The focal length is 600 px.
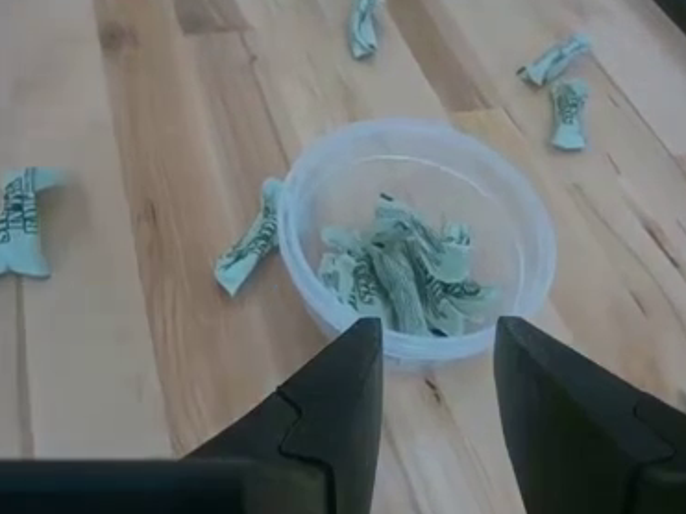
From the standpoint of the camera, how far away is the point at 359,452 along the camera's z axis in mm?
76

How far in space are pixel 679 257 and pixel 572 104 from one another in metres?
0.108

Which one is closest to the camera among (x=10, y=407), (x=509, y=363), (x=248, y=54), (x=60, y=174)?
(x=509, y=363)

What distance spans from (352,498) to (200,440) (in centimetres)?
16.3

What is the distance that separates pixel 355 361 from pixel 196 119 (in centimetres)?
24.9

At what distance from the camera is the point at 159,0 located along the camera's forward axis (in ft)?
1.159

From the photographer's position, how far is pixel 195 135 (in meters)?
0.301

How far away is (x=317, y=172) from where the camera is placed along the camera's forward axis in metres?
0.236

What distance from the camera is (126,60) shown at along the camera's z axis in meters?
0.323

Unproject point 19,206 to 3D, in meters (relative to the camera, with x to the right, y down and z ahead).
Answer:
(-0.130, -0.021, 0.250)

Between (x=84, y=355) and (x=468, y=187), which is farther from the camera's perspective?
(x=468, y=187)

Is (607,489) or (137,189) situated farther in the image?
(137,189)

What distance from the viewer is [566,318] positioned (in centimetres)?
27.2

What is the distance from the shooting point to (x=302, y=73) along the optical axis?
338 mm

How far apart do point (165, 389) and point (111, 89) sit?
0.164m

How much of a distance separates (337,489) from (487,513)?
0.599ft

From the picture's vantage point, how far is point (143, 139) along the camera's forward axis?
295 mm

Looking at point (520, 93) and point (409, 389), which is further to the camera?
point (520, 93)

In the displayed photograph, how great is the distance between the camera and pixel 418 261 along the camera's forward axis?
25.3 cm

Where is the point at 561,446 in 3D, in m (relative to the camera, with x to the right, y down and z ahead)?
(0.028, 0.024, 0.076)

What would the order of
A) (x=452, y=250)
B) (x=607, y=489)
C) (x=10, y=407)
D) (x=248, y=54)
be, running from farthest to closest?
(x=248, y=54), (x=452, y=250), (x=10, y=407), (x=607, y=489)

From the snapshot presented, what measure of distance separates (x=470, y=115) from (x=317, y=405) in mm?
295

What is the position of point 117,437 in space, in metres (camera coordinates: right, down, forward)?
(-0.079, 0.064, 0.220)
